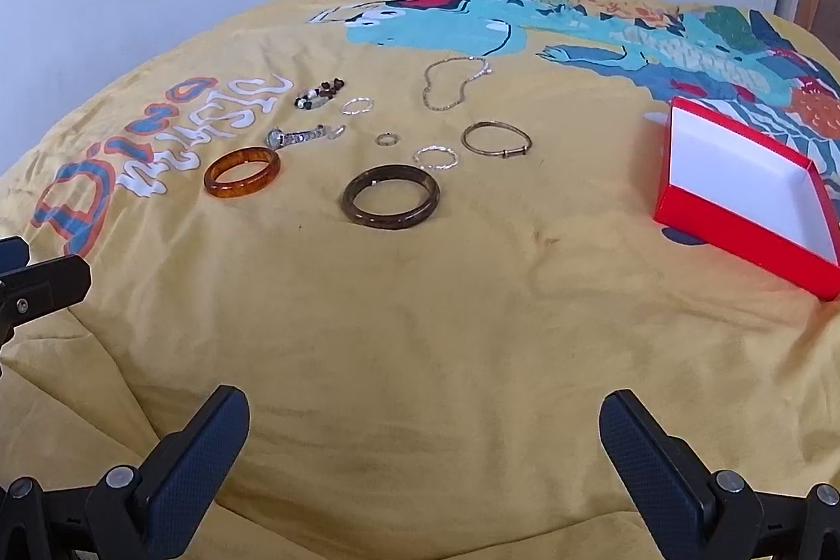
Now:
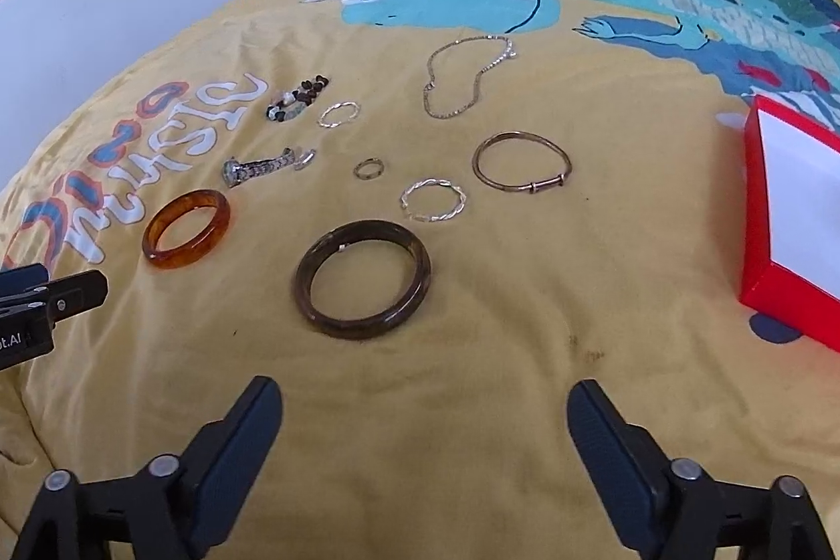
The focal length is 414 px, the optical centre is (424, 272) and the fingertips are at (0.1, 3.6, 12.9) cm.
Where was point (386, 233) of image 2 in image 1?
[405, 173]
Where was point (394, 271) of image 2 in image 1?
[413, 194]
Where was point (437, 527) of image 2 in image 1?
[455, 333]
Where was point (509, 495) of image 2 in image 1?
[500, 315]
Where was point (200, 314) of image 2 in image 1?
[267, 220]
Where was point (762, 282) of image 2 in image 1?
[665, 201]
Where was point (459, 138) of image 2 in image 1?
[451, 123]
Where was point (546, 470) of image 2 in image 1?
[524, 300]
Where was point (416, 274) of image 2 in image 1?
[430, 193]
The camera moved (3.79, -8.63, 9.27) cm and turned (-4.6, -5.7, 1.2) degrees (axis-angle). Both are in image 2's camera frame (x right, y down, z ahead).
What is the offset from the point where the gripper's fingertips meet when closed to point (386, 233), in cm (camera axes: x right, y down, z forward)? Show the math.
In image 1: (405, 173)
Lens distortion: small
With the camera's turn undone = (405, 173) rotated by (4.6, 5.7, -1.2) degrees = (444, 137)
Shift in y = 137 - 233 = -96 px
Pixels from centre = 137 - 272 = -135 px
Depth = (focal length × move down - pixels from centre × move ahead) / shift = (414 × (-8.63) - (-135) × 9.27) / (-96) = (-3572.82 - (-1251.45)) / (-96) = -2321.37 / (-96) = 24.2 cm
Right of the camera = (x - centre x) × depth / focal length = (386 - 424) × 24.2 / 414 = -2.2 cm
Down from the camera = (y - centre y) × depth / focal length = (233 - 272) × 24.2 / 414 = -2.3 cm
Offset = (right, down, depth) - fingertips = (-2.2, -2.3, 24.2) - (0.1, 3.6, 12.9) = (-2.3, -5.9, 11.3) cm
If I closed now, would that point be between the fingertips? no
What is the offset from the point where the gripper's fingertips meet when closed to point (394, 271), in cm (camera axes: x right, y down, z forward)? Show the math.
In image 1: (413, 194)
Lens distortion: small
With the camera's turn undone = (413, 194) rotated by (4.6, 5.7, -1.2) degrees = (452, 159)
Shift in y = 159 - 271 = -112 px
Pixels from centre = 159 - 272 = -113 px
Depth = (focal length × move down - pixels from centre × move ahead) / shift = (414 × (-8.63) - (-113) × 9.27) / (-112) = (-3572.82 - (-1047.51)) / (-112) = -2525.31 / (-112) = 22.5 cm
Right of the camera = (x - centre x) × depth / focal length = (394 - 424) × 22.5 / 414 = -1.6 cm
Down from the camera = (y - centre y) × depth / focal length = (271 - 272) × 22.5 / 414 = -0.1 cm
Offset = (right, down, depth) - fingertips = (-1.6, -0.1, 22.5) - (0.1, 3.6, 12.9) = (-1.7, -3.7, 9.6) cm
If I closed now, would that point be between the fingertips? no
